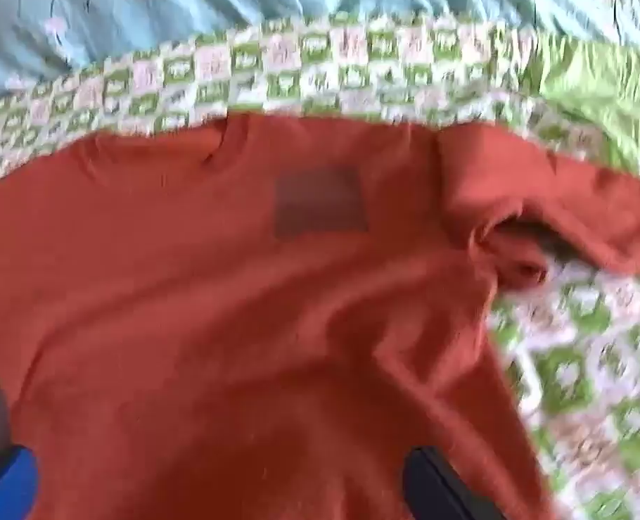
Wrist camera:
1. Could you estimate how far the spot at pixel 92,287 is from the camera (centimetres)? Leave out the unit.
31.8
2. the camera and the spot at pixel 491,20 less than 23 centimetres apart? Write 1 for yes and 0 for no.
0
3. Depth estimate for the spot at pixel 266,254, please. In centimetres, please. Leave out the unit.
32.5
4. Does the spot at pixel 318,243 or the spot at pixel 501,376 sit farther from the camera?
spot at pixel 318,243
